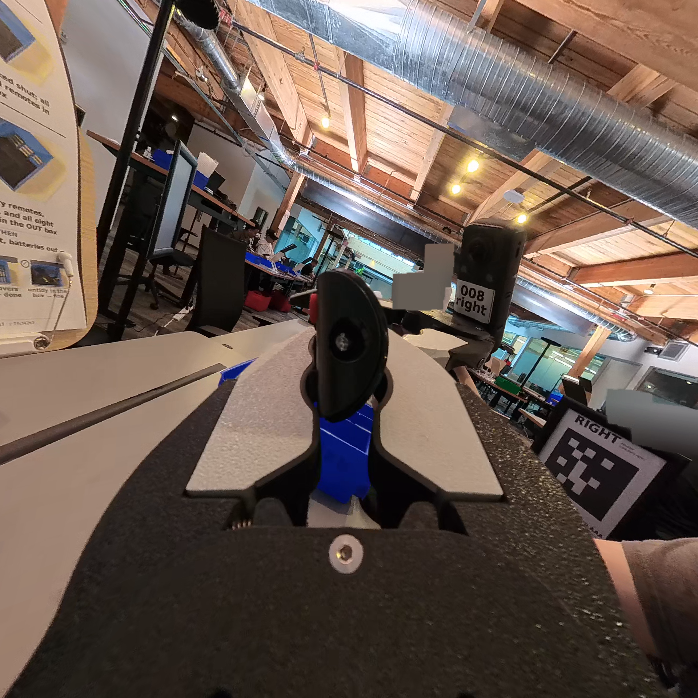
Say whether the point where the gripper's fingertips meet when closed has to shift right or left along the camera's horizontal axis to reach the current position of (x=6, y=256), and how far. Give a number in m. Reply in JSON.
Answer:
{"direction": "left", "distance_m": 0.288}

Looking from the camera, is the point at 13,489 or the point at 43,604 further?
the point at 13,489

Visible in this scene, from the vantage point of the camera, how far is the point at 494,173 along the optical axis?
4.309 meters

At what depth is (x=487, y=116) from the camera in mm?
2154

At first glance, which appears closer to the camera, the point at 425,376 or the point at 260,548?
the point at 260,548

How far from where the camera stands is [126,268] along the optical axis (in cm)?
356.2

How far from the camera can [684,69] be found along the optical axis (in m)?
1.601

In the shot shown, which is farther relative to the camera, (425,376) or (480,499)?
(425,376)

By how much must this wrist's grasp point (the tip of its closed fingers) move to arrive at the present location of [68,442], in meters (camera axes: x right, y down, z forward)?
(-0.330, 0.118, 0.201)

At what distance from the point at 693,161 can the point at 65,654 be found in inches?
126.43

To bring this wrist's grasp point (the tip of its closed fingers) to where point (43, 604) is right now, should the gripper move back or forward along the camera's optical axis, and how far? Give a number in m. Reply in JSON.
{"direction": "forward", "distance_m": 0.073}

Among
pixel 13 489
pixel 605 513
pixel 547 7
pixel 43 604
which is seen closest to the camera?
pixel 43 604

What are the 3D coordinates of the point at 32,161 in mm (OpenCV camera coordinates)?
(-277, -164, 257)

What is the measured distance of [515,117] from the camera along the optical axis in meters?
2.063

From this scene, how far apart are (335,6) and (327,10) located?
0.075 meters

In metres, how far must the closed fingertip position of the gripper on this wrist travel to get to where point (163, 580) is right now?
0.111

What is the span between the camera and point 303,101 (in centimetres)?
496.0

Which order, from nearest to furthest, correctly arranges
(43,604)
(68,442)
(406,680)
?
(406,680) < (43,604) < (68,442)

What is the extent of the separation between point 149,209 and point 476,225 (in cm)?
310.9

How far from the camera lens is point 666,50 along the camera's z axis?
5.146 ft

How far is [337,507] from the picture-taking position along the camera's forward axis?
1.508 feet

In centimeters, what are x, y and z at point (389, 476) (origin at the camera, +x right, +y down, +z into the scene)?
(1.0, 3.1, 7.1)

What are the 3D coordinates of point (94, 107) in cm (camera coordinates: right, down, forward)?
(-336.6, -320.2, 387.6)

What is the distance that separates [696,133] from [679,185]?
3.589ft

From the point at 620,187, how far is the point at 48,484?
3357 mm

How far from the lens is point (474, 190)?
16.385 feet

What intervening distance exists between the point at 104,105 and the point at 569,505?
613.6cm
